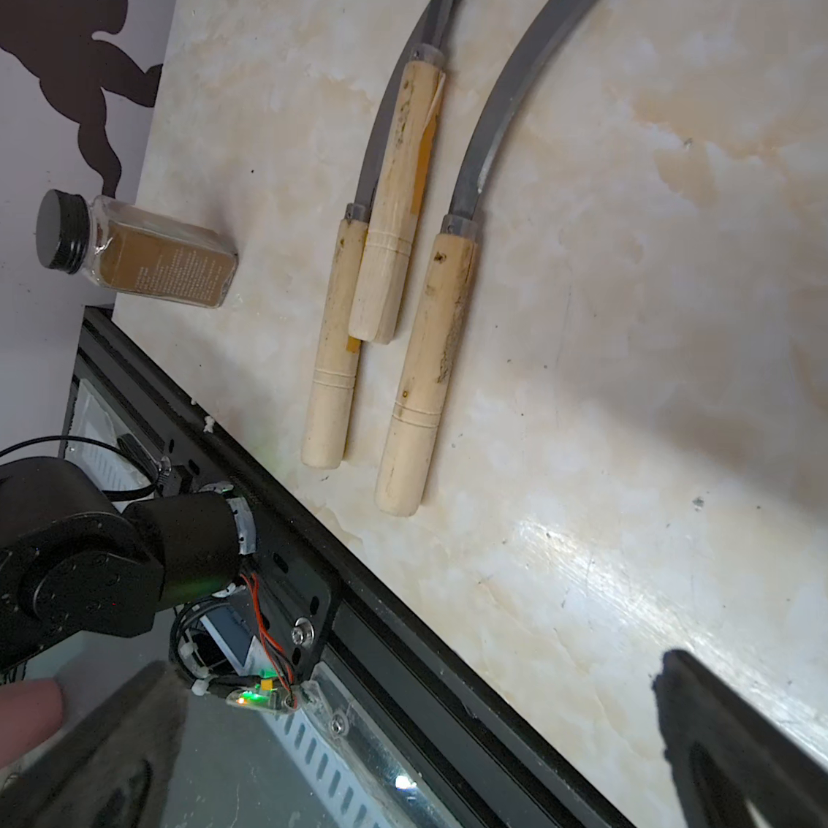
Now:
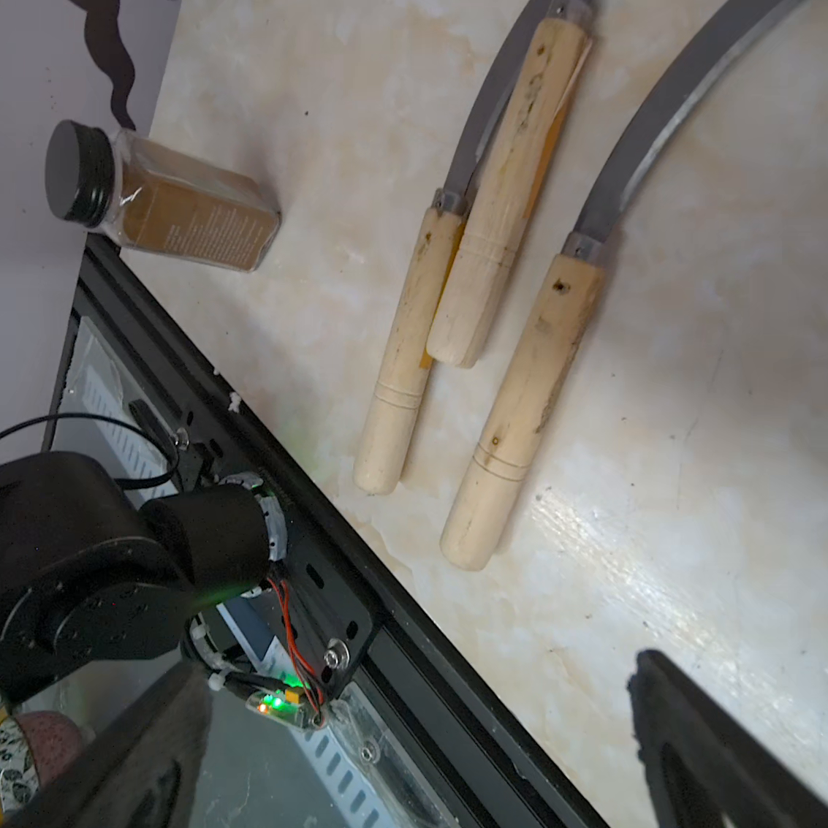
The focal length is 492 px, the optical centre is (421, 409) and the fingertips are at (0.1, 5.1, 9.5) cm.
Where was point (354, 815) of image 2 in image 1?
[332, 798]
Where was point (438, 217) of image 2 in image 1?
[348, 225]
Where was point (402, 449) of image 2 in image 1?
[341, 426]
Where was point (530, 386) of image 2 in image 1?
[426, 343]
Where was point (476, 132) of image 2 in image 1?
[373, 157]
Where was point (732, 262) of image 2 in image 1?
[566, 217]
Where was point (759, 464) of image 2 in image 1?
[609, 373]
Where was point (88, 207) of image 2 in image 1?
[68, 256]
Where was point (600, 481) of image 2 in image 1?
[498, 418]
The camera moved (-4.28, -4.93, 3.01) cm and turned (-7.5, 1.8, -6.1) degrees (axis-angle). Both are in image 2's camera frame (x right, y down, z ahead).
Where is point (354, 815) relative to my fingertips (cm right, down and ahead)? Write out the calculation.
Match in image 1: (332, 798)
Lens distortion: small
Corrected for the turn = (332, 798) rotated by (7.5, -1.8, 6.1) degrees = (290, 694)
Disparity in y = 694 - 815 = -121 px
Pixels from centre = 694 - 409 = 285 px
Depth = (focal length × move down - pixels from centre × move ahead) / disparity = (492 × (-4.93) - 285 × 3.01) / (-121) = (-2425.56 - 857.85) / (-121) = -3283.41 / (-121) = 27.1 cm
Right of the camera ≈ -3.7 cm
Down from the camera ≈ 20.8 cm
From the fingertips = (right, down, depth) - fingertips = (-3.7, 20.8, 27.1) - (0.1, 5.1, 9.5) = (-3.8, 15.7, 17.6) cm
Between the fingers? no
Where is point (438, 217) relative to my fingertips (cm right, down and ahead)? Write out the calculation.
Match in image 1: (348, 225)
Lens distortion: small
Corrected for the turn = (348, 225) rotated by (7.5, -1.8, 6.1) degrees = (352, 138)
Disparity in x = 352 - 438 = -86 px
Pixels from centre = 352 - 421 = -69 px
Depth = (focal length × move right - pixels from centre × move ahead) / disparity = (492 × (-4.28) - (-69) × 3.01) / (-86) = (-2105.76 - (-207.69)) / (-86) = -1898.07 / (-86) = 22.1 cm
Right of the camera ≈ 0.8 cm
Down from the camera ≈ -8.1 cm
From the fingertips = (right, down, depth) - fingertips = (0.8, -8.1, 22.1) - (0.1, 5.1, 9.5) = (0.7, -13.2, 12.6) cm
Between the fingers? no
